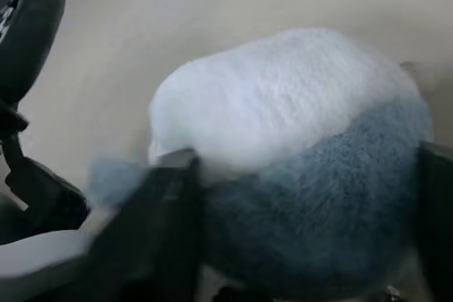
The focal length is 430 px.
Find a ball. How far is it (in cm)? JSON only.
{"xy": [292, 151], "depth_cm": 8.5}
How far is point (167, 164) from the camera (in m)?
0.088
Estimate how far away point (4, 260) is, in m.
0.103
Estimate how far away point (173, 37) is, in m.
0.272
